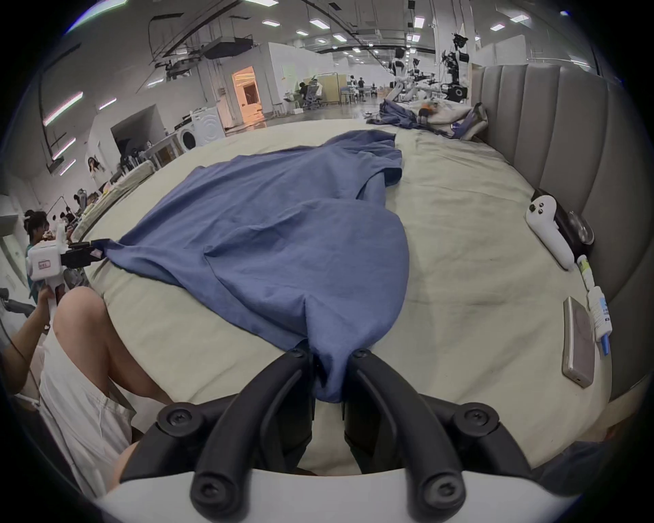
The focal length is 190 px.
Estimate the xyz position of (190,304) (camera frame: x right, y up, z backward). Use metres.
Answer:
(-0.145, -0.046, -0.171)

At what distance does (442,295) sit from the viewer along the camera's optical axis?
150mm

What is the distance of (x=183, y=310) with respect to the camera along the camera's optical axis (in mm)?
166

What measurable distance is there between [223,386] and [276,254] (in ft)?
0.43

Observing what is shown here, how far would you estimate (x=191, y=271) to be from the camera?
7.23 inches

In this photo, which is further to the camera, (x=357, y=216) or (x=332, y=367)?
(x=357, y=216)

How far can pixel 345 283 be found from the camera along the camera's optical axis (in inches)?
5.69

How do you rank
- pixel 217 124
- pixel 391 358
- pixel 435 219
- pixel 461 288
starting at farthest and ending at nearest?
pixel 217 124, pixel 435 219, pixel 461 288, pixel 391 358

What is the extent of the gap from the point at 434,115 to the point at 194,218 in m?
0.87

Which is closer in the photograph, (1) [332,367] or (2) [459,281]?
(1) [332,367]

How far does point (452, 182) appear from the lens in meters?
0.28

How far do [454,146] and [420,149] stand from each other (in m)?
0.16

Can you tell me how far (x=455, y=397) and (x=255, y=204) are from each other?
0.32 m

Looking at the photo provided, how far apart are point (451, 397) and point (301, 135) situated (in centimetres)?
77.0

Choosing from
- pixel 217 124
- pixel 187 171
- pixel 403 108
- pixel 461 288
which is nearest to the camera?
pixel 461 288

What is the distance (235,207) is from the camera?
0.28 m

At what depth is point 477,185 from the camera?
0.27 metres

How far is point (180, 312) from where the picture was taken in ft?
0.54

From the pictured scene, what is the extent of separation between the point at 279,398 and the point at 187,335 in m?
0.14

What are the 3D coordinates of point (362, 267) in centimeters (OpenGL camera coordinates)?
(2.8, -0.4, -15.3)

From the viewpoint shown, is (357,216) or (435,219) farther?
(435,219)

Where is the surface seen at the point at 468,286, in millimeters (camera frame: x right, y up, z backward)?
(133, -23, -151)

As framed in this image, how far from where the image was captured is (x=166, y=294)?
0.18m
